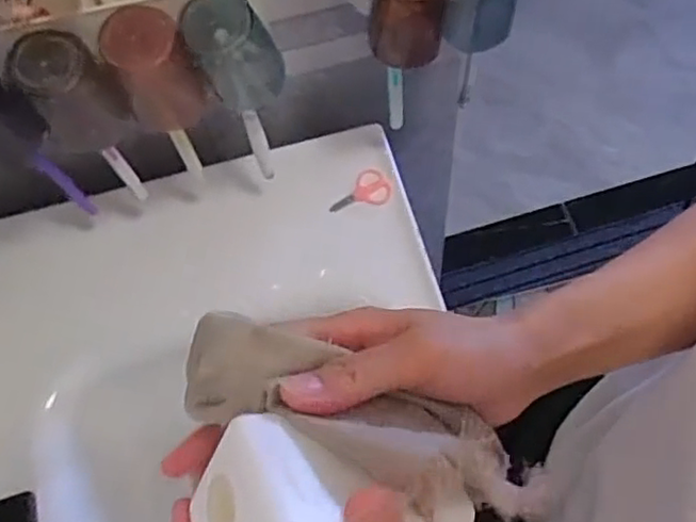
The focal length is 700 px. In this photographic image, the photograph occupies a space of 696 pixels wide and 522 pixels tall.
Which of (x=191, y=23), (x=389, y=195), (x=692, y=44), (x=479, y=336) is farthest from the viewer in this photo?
(x=692, y=44)

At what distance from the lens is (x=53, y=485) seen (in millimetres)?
641

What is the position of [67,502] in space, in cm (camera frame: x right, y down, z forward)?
(-24.2, 21.0, 64.3)

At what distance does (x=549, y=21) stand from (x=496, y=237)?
66.3 cm

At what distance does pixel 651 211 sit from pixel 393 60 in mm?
1189

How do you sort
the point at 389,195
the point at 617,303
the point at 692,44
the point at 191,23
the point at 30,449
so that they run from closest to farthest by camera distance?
the point at 617,303, the point at 191,23, the point at 30,449, the point at 389,195, the point at 692,44

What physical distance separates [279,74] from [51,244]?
0.318m

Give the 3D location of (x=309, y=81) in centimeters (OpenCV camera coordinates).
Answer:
(-3.8, -19.1, 73.6)

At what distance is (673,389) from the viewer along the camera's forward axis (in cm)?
35.8

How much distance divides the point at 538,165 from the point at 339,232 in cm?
102.1

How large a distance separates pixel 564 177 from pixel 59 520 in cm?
131.5

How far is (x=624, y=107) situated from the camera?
170.1 centimetres

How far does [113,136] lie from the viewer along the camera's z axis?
0.583 meters

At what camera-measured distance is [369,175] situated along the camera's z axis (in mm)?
733

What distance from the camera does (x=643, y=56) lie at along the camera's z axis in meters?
1.794

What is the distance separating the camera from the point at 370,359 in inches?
11.47

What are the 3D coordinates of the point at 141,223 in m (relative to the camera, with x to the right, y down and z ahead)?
(-0.209, -0.040, 0.736)

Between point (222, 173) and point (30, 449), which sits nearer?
point (30, 449)

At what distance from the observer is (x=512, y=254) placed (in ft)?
4.958

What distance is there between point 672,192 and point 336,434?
4.924 ft

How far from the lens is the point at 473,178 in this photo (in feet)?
5.236

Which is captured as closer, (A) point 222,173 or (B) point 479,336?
(B) point 479,336

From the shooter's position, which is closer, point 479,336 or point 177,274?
point 479,336
